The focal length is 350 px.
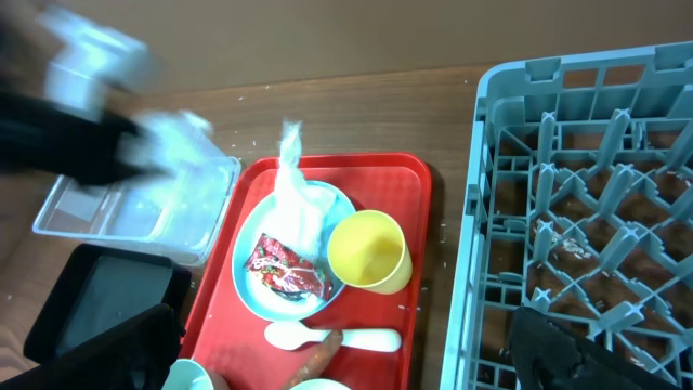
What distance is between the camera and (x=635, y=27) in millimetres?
376

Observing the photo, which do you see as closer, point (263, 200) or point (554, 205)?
point (554, 205)

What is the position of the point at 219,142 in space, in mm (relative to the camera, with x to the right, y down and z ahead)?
(-222, -93, 631)

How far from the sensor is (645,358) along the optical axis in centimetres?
26.6

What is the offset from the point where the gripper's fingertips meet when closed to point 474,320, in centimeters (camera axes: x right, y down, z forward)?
(11.0, 7.0, 19.7)

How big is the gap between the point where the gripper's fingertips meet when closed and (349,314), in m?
0.312

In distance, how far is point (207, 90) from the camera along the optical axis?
2.383ft

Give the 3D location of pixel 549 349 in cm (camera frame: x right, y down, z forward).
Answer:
(4.6, 3.4, 7.7)

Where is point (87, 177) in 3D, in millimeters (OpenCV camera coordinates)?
(-197, -13, 267)

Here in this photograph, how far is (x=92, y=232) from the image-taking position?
0.651 m

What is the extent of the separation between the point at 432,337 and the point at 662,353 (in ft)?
0.582

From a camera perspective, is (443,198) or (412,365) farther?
(443,198)

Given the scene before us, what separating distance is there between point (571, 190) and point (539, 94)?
0.332 ft

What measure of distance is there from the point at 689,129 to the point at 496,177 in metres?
0.154

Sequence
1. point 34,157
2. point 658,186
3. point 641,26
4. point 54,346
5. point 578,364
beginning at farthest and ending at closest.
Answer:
point 54,346
point 641,26
point 658,186
point 34,157
point 578,364

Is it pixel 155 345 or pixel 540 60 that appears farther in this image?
pixel 540 60

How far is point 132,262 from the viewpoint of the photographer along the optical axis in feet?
1.903

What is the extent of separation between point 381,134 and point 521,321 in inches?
16.33

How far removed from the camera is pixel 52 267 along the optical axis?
2.201 ft

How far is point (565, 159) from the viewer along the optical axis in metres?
0.367

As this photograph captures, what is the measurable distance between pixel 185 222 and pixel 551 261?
0.443 m

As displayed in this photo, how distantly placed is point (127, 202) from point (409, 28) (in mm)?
586

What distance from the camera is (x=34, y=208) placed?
2.629 feet

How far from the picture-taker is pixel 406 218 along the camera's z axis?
414mm

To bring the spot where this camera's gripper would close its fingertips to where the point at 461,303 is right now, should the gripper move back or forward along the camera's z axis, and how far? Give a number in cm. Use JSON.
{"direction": "forward", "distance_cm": 16.5}

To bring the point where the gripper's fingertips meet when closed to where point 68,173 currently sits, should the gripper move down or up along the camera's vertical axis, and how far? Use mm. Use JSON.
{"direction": "up", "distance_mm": 50}

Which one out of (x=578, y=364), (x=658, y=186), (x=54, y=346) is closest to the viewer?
(x=578, y=364)
